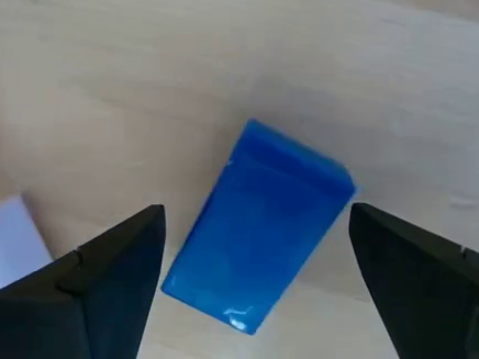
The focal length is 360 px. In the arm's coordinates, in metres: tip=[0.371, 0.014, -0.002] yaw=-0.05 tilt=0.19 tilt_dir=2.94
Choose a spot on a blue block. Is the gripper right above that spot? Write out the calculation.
Blue block: pixel (258, 222)
Spot straight below the gripper: (262, 220)
Offset right in the picture ≈ -0.001 m
Offset up in the picture ≈ 0.001 m
Picture right, in the arm's axes = (cos(yaw), sin(yaw)) = (cos(-0.05), sin(-0.05)) = (0.999, -0.050)
Picture up, in the arm's axes = (-sin(yaw), cos(yaw)) = (0.050, 0.999)
Move = offset right × picture right + offset up × picture up = -0.001 × (0.999, -0.050) + 0.001 × (0.050, 0.999) = (-0.001, 0.001) m
Target = tip + move = (0.371, 0.014) + (-0.001, 0.001) = (0.370, 0.015) m
Length of the move = √((-0.001)² + 0.001²) = 0.001 m
Lined up (within 0.02 m)? 0.001 < 0.02, so yes
